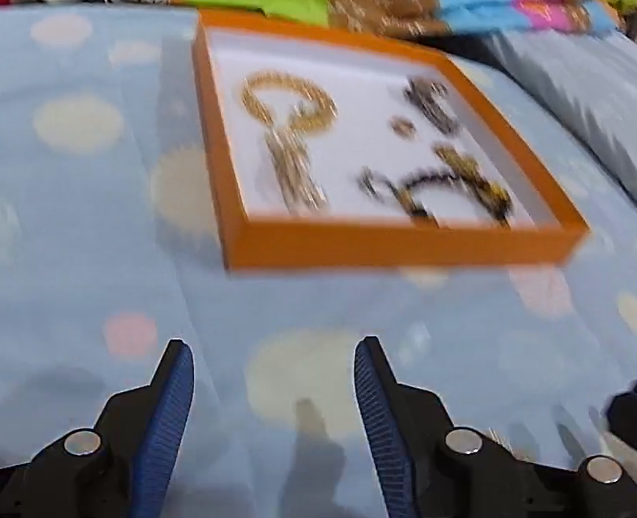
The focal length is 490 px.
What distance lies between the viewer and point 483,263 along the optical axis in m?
0.240

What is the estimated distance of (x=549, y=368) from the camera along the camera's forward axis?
0.214 meters

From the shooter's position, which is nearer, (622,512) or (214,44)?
(622,512)

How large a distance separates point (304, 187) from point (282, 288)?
0.205 ft

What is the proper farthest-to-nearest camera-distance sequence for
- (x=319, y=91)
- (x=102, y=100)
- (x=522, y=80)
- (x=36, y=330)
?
(x=522, y=80) > (x=319, y=91) > (x=102, y=100) > (x=36, y=330)

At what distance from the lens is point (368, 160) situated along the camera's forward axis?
28.1 centimetres

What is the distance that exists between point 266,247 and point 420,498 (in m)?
0.129

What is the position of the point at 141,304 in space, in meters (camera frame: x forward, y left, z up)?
(0.172, 0.066, -0.018)

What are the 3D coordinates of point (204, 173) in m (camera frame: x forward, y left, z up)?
(0.228, 0.055, 0.042)

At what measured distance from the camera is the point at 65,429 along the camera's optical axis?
0.433ft

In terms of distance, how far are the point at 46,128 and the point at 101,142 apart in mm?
32

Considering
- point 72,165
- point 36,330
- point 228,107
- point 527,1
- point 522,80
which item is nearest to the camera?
point 36,330

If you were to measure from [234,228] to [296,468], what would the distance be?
9.1 centimetres

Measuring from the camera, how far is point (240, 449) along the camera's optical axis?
149 millimetres

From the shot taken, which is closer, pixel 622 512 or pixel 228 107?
pixel 622 512

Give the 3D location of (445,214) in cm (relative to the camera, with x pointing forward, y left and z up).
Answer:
(26.8, -7.3, 2.4)

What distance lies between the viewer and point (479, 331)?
0.215 meters

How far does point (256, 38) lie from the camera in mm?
321

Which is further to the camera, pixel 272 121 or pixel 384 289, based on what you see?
pixel 272 121

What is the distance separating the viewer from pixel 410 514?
0.071 metres

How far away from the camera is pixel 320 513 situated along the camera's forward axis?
0.142m

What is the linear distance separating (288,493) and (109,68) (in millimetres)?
257

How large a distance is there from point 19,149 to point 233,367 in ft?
0.491
